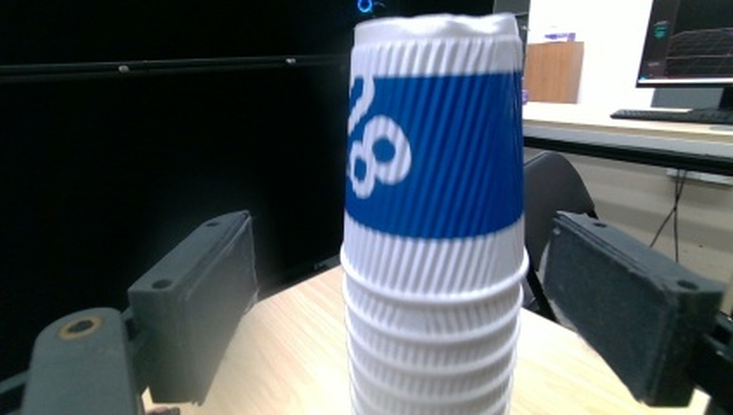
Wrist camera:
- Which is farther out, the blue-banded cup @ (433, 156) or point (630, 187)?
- point (630, 187)
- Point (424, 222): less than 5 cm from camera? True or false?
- false
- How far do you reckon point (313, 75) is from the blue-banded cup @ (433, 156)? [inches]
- 54.7 in
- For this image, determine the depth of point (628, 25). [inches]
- 131.2 in
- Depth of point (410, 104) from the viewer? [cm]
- 11.9 cm
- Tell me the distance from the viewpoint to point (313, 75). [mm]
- 1408 mm
